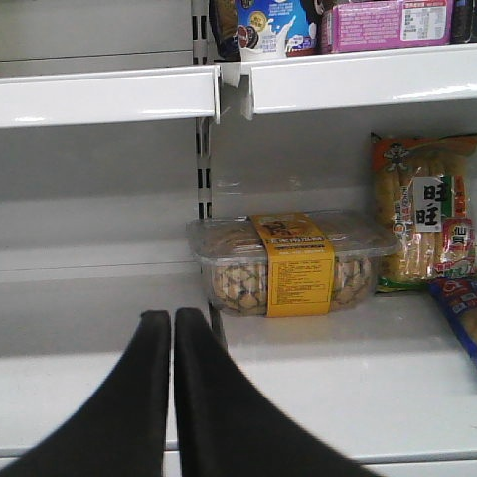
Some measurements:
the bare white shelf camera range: 49.2 centimetres
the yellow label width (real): 7.6 centimetres
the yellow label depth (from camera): 55.1 centimetres
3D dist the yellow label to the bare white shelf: 30.5 centimetres
